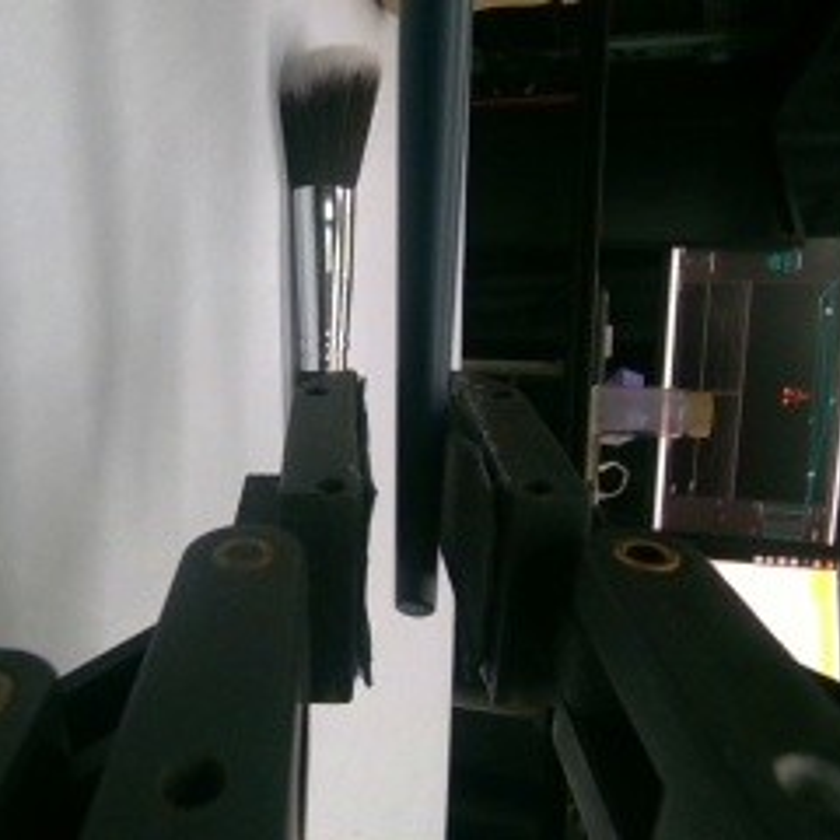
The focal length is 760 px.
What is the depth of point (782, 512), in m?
1.743
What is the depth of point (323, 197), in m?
0.184
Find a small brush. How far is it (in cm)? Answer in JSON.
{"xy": [330, 78], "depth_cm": 17.7}
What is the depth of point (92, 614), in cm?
12.5
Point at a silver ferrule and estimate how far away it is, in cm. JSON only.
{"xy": [320, 201], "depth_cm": 18.4}
